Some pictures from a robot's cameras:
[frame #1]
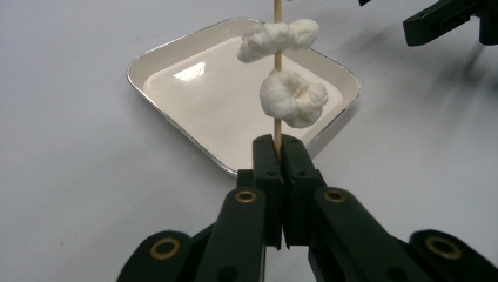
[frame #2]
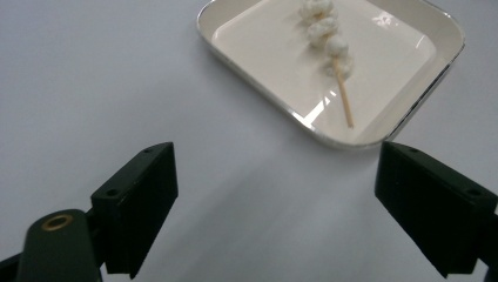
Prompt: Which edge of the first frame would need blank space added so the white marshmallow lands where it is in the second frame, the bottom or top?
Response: bottom

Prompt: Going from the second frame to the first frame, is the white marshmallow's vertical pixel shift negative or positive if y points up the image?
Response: negative

